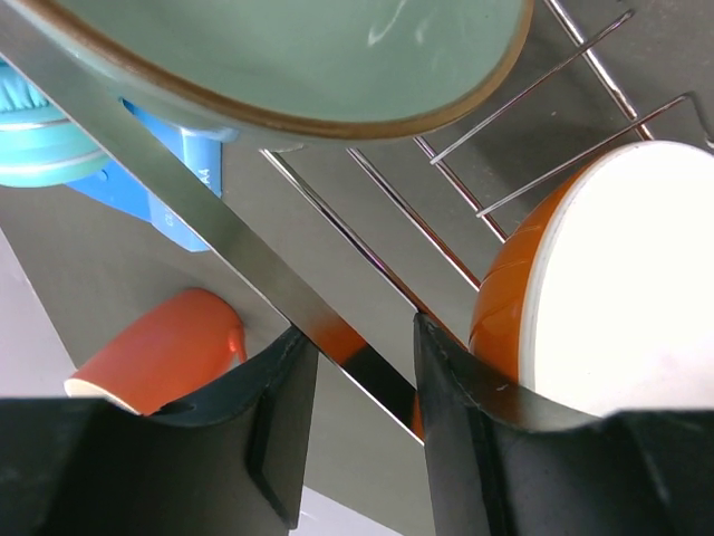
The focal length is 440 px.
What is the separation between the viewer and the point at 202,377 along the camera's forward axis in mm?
295

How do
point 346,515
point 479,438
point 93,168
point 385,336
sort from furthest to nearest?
point 346,515, point 385,336, point 93,168, point 479,438

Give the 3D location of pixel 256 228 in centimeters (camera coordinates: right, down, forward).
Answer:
(-6.4, -2.4, 26.1)

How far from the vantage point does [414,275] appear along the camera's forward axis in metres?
0.236

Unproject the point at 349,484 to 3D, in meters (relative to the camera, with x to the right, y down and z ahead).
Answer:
(-0.014, 0.225, 0.453)

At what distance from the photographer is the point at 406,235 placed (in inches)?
8.74

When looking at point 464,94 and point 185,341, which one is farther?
point 185,341

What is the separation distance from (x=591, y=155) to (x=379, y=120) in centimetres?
12.7

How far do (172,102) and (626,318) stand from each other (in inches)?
4.27

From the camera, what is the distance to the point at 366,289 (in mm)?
258

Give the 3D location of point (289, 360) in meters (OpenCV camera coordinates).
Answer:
(-0.017, 0.021, 0.101)

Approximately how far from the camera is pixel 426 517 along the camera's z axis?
43.4cm

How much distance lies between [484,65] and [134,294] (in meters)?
0.365

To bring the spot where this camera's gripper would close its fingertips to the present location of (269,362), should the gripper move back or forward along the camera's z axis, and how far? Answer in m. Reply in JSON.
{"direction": "back", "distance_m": 0.050}

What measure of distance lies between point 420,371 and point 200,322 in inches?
8.95

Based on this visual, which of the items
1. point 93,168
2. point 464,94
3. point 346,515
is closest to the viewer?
point 464,94

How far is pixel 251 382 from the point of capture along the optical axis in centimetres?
8.8

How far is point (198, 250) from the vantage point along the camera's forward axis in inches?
11.74

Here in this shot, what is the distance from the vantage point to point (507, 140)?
0.571ft

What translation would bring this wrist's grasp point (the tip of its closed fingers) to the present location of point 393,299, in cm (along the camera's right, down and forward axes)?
(1.7, -0.1, 10.5)

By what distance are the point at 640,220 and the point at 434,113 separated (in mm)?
65

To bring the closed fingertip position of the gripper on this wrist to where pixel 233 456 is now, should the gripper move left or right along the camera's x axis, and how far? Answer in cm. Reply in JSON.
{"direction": "left", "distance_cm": 1.8}

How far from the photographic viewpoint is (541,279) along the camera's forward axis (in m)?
0.090

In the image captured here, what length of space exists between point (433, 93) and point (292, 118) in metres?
0.032

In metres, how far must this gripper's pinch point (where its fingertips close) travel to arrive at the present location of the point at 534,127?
0.100

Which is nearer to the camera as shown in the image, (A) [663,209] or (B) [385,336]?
(A) [663,209]

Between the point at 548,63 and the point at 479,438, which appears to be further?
the point at 548,63
